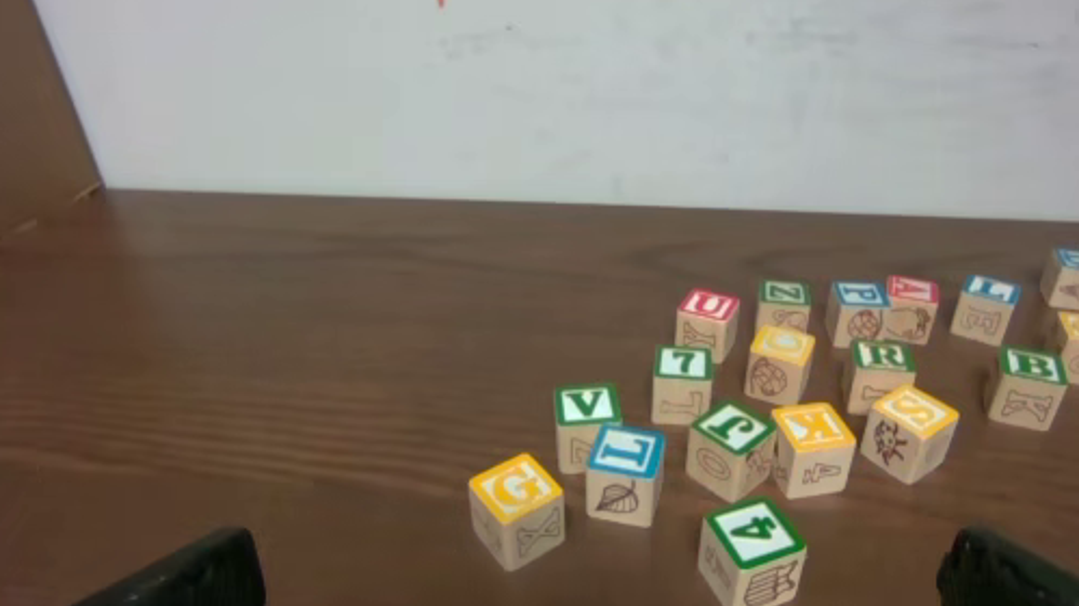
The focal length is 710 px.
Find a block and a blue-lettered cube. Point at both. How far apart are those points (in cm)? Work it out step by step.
Block: at (751, 557), depth: about 26.1 cm
Blue-lettered cube: at (630, 449), depth: about 31.0 cm
Gap across the image: about 5.3 cm
Depth gap = 31.0 - 26.1 = 4.9 cm
Straight-line distance = sqrt(gap across the image^2 + depth gap^2) = sqrt(5.3^2 + 4.9^2) = 7.2 cm
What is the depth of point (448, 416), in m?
0.377
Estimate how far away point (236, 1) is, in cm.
57.0
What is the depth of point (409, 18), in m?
0.561
